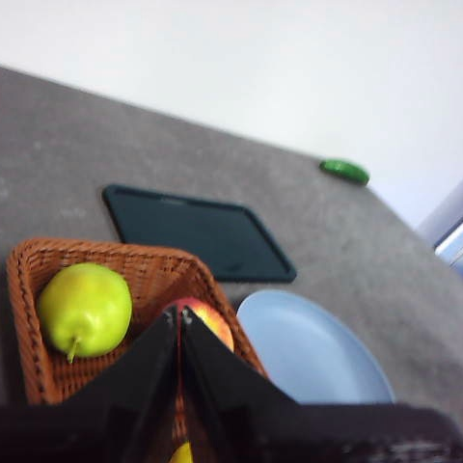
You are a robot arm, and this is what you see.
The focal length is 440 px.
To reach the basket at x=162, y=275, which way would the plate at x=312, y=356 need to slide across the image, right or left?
left
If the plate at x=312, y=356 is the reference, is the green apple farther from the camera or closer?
closer
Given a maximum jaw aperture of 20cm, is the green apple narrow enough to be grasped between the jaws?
yep
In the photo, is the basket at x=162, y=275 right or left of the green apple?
right
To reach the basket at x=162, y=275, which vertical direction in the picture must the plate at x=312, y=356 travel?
up
